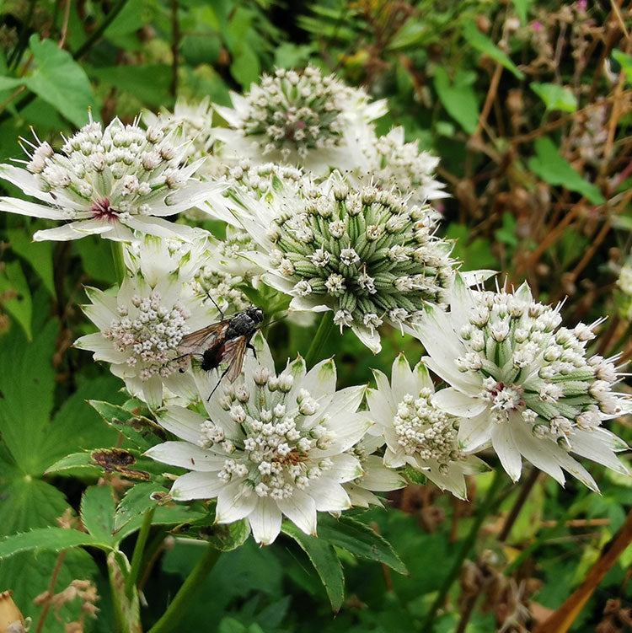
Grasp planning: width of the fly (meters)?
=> 0.009 m
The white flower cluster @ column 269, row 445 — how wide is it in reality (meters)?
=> 0.026 m
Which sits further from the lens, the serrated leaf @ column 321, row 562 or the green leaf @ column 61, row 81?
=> The green leaf
